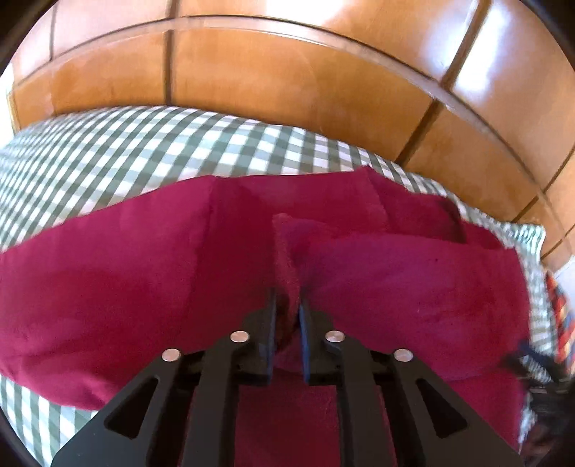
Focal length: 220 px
Compute the depth of pixel (247, 229) in camera coordinates. Answer: 6.0in
which is deeper pixel (332, 180) or pixel (427, 131) Answer: pixel (427, 131)
the depth at pixel (310, 63)? Answer: 9.4in
I'd like the distance from the camera to pixel (320, 154). Answer: 8.6in
Length of the straight line joining pixel (247, 395) and pixel (427, 131)? Answer: 16.0in
